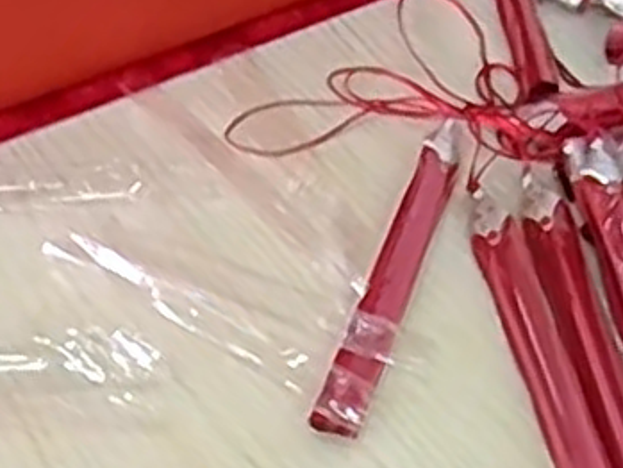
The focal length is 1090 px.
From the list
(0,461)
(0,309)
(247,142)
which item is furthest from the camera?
(247,142)

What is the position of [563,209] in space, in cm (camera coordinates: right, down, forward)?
(7.6, -0.7, 33.4)

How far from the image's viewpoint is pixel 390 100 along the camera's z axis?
361mm

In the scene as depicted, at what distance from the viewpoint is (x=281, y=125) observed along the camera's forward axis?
36.0 cm

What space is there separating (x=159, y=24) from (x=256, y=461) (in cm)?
15.4

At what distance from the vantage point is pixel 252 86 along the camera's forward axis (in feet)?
1.211

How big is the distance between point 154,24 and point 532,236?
0.143m

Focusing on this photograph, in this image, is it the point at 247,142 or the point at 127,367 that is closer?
the point at 127,367

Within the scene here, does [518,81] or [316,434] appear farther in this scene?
[518,81]

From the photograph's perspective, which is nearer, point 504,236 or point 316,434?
point 316,434

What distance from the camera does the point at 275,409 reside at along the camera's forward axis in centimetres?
30.2

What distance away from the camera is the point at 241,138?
35.6 centimetres

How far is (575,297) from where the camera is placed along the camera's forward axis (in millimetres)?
317

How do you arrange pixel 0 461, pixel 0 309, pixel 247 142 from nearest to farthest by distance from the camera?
pixel 0 461 < pixel 0 309 < pixel 247 142

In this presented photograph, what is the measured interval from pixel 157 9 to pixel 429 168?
10.5 cm

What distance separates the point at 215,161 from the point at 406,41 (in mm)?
83

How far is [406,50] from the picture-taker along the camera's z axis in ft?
1.244

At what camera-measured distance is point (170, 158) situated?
35.0cm

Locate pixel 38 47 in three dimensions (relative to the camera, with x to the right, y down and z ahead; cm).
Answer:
(-8.8, -6.0, 34.8)

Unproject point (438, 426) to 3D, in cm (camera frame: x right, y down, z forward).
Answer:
(3.5, 5.3, 30.3)

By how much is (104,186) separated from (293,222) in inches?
2.43

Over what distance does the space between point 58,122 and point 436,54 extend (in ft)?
0.430

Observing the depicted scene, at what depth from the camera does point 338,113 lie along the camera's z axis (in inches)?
14.27
